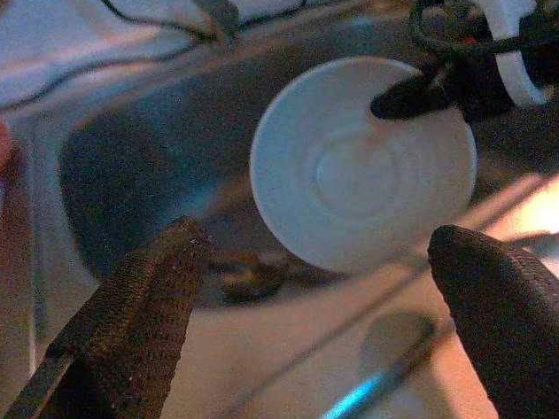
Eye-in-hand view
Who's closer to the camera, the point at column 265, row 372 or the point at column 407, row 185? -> the point at column 265, row 372
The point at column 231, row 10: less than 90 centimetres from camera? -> yes
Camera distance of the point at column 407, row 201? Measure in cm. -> 27.5 centimetres
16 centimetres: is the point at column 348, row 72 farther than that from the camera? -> yes
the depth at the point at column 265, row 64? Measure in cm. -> 46.7 centimetres
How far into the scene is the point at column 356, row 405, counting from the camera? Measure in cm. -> 10.7 centimetres
